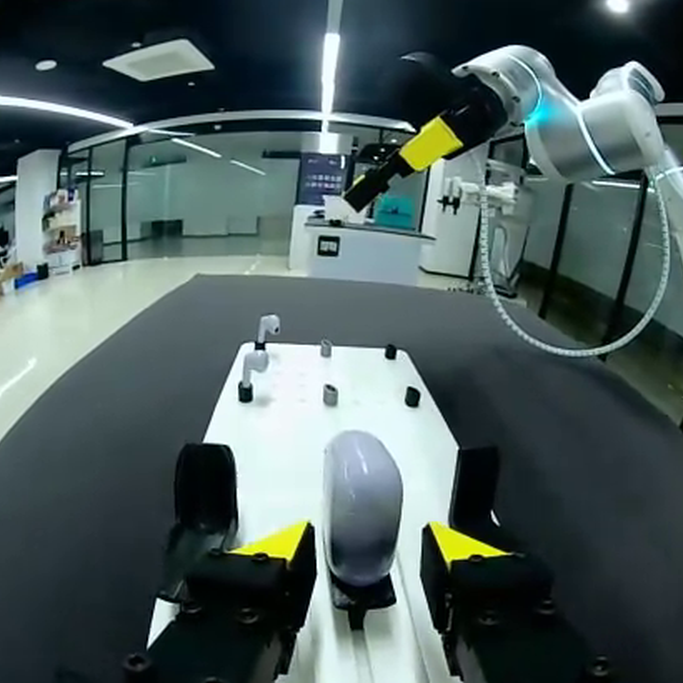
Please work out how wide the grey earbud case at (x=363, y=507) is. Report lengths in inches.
Roughly 0.9 in
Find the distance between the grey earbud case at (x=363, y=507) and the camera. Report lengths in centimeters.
Roughly 9.3 cm
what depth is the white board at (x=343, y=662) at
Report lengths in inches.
Roughly 3.8 in
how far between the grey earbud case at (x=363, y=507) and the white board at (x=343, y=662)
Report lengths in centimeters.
Roughly 6.3 cm
